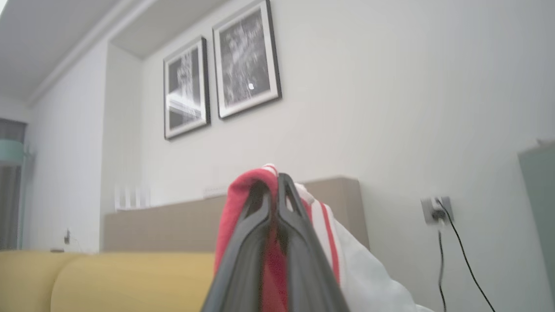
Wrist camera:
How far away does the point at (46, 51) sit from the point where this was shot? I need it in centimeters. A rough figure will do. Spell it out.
Two hundred twenty centimetres

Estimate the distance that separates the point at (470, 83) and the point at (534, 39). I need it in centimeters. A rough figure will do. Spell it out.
Twenty-three centimetres

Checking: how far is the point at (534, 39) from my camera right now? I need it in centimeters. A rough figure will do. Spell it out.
Seventy-seven centimetres

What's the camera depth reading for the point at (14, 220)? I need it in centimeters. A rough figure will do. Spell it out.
Two hundred forty-two centimetres

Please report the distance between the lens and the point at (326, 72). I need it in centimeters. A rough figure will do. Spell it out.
One hundred fifteen centimetres

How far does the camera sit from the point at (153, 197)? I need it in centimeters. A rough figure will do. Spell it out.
One hundred sixty-six centimetres

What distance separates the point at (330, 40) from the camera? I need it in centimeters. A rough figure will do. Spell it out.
One hundred eighteen centimetres

